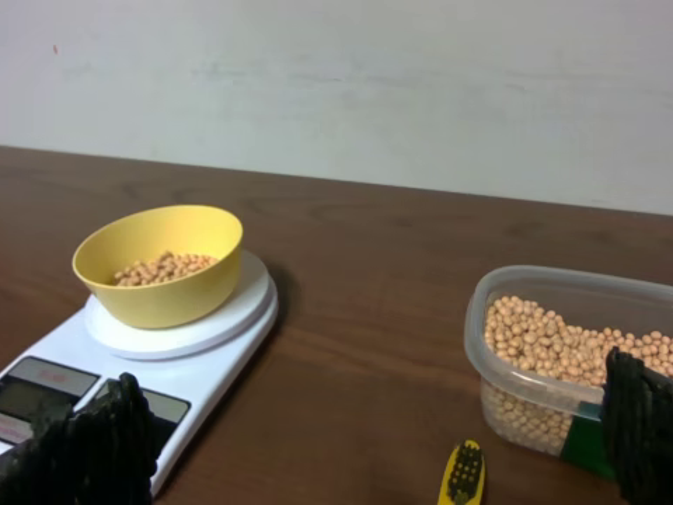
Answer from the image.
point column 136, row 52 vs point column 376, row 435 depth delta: 37.9 centimetres
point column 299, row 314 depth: 40.1 centimetres
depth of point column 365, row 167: 63.6 centimetres
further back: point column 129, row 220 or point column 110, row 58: Point column 110, row 58
